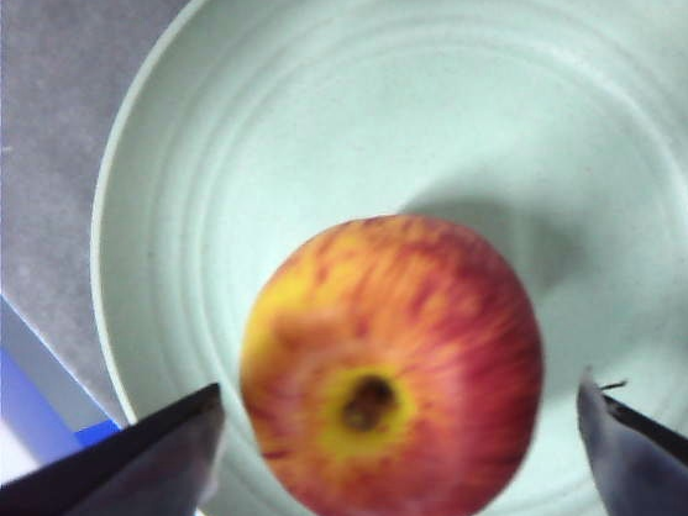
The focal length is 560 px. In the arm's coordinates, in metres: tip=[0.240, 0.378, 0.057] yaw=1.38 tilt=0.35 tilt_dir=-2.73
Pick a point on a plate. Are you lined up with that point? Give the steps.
Plate: at (495, 147)
Where the gripper would land: (404, 399)
Offset right in the image ~ 0.019 m
Offset up in the image ~ 0.065 m
Image right, in the arm's axes = (cos(yaw), sin(yaw)) = (cos(1.38), sin(1.38)) = (0.190, 0.982)
Image up, in the arm's axes = (-sin(yaw), cos(yaw)) = (-0.982, 0.190)
Move = offset right * image right + offset up * image up = 0.019 * (0.190, 0.982) + 0.065 * (-0.982, 0.190) = (-0.060, 0.031) m
Target = tip + move = (0.240, 0.378) + (-0.060, 0.031) = (0.180, 0.409) m
Distance to move = sqrt((-0.060)**2 + 0.031**2) = 0.068 m
Lined up (within 0.02 m)? 0.068 >= 0.02, so no
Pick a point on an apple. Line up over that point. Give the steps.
Apple: at (393, 375)
Where the gripper would land: (404, 399)
Offset right in the image ~ 0.002 m
Offset up in the image ~ 0.011 m
Image right, in the arm's axes = (cos(yaw), sin(yaw)) = (cos(1.38), sin(1.38)) = (0.190, 0.982)
Image up, in the arm's axes = (-sin(yaw), cos(yaw)) = (-0.982, 0.190)
Move = offset right * image right + offset up * image up = 0.002 * (0.190, 0.982) + 0.011 * (-0.982, 0.190) = (-0.010, 0.004) m
Target = tip + move = (0.240, 0.378) + (-0.010, 0.004) = (0.230, 0.382) m
Distance to move = sqrt((-0.010)**2 + 0.004**2) = 0.011 m
Lined up before the move (within 0.02 m)? 0.011 < 0.02, so yes
